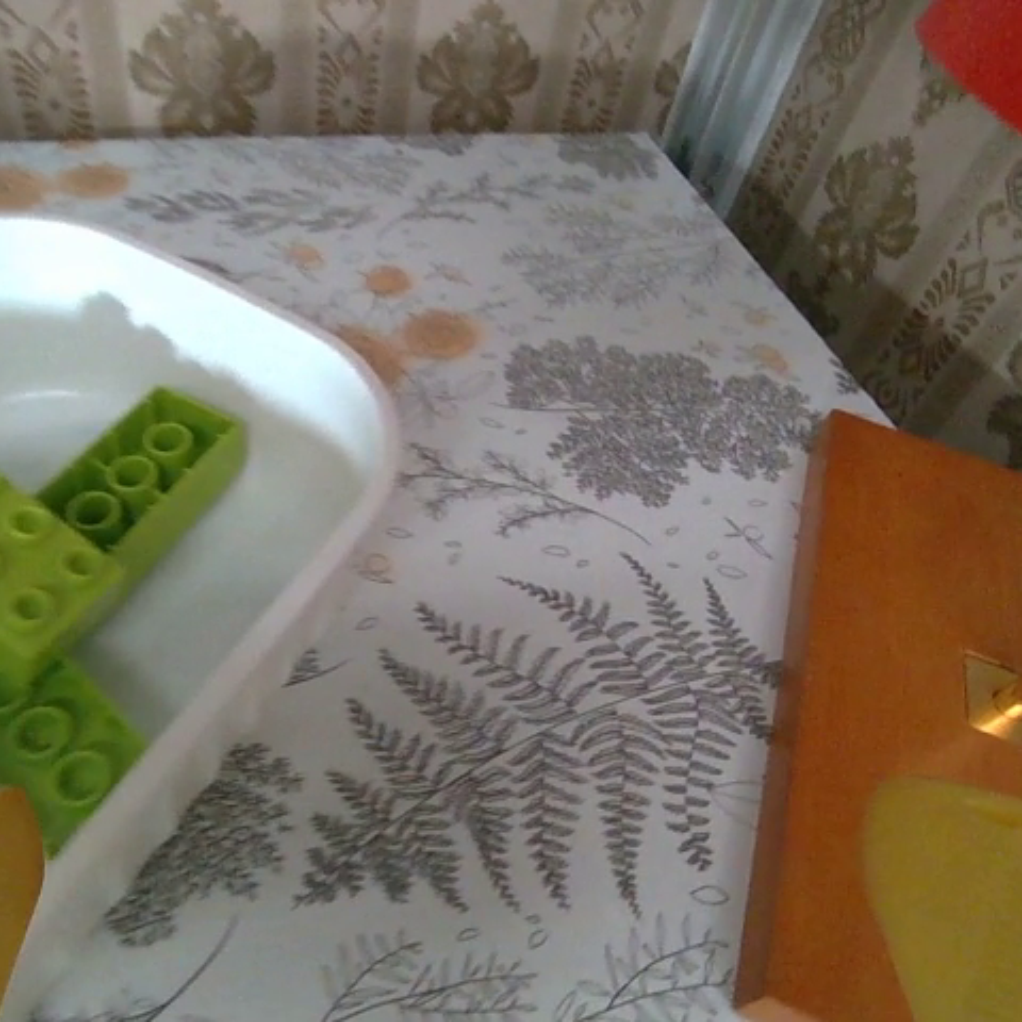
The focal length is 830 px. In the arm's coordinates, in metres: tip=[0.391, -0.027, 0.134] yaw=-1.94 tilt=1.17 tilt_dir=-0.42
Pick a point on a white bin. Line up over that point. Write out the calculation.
White bin: at (311, 407)
Where the gripper would land: below the picture
Error right in the picture ≈ -0.029 m
Error up in the picture ≈ 0.144 m
Picture right, in the arm's axes = (cos(yaw), sin(yaw)) = (cos(-1.94), sin(-1.94)) = (-0.361, -0.933)
Picture up, in the arm's axes = (-sin(yaw), cos(yaw)) = (0.933, -0.361)
Move = error right · picture right + error up · picture up = -0.029 · (-0.361, -0.933) + 0.144 · (0.933, -0.361) = (0.145, -0.025) m
New position = tip + move = (0.391, -0.027) + (0.145, -0.025) = (0.536, -0.052) m
Distance to move = √(0.145² + (-0.025)²) = 0.147 m
Lined up to begin with (within 0.02 m)? 0.147 ≥ 0.02, so no
